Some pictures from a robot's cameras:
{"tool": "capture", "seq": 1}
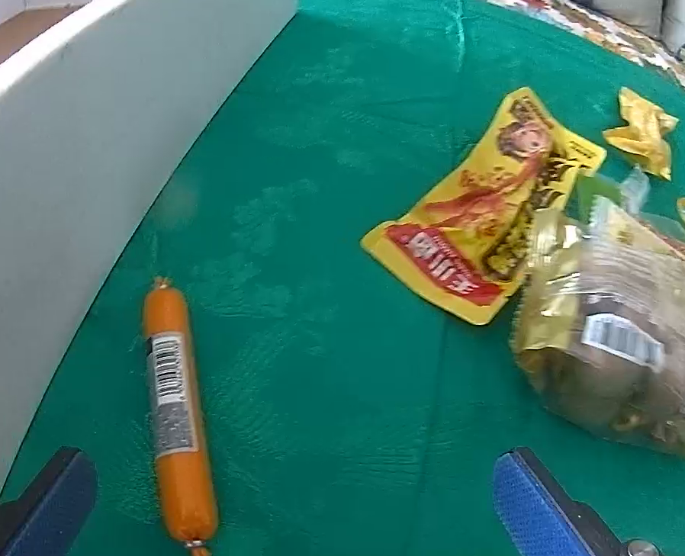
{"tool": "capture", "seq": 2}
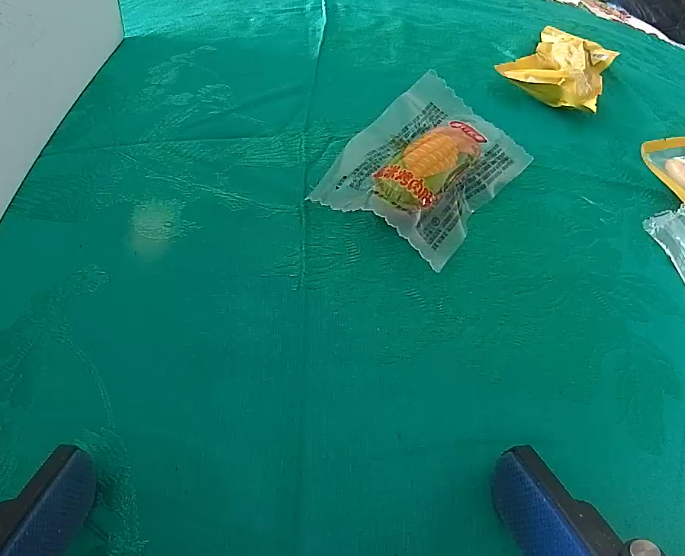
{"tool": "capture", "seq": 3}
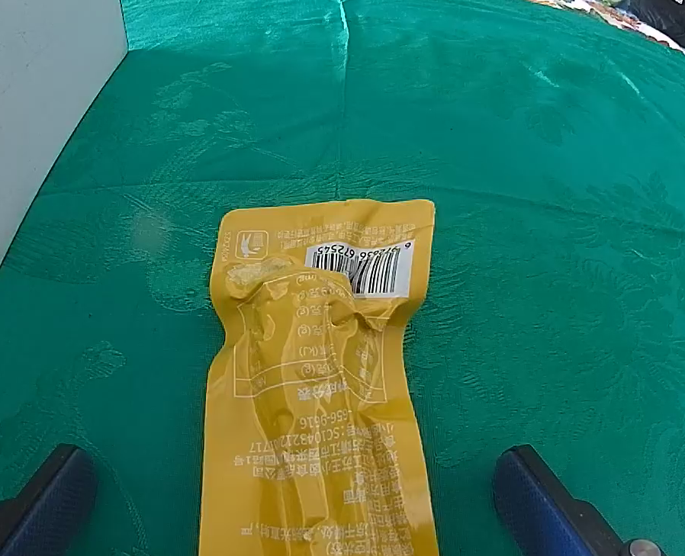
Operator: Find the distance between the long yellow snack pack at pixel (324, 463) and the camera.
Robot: ~89 mm
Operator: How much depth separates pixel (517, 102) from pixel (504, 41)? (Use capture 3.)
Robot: ~71 mm
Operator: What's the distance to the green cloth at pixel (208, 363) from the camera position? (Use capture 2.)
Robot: ~126 mm
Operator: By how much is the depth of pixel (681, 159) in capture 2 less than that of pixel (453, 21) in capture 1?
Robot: 225 mm
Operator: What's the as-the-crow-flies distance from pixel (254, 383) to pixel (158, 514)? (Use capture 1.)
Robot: ~57 mm
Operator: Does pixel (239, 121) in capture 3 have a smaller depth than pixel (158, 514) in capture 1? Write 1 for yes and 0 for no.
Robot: 0
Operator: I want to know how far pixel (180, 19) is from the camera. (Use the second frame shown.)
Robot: ~308 mm
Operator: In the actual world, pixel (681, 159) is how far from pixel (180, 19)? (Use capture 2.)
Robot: ~350 mm
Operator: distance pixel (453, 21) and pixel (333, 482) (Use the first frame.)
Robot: ~453 mm
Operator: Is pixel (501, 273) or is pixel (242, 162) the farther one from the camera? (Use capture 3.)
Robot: pixel (242, 162)
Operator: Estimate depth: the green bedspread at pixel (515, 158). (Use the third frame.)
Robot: ~207 mm
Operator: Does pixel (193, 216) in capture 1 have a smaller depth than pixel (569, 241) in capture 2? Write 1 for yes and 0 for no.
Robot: 0
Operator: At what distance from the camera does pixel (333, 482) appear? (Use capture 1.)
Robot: ~143 mm
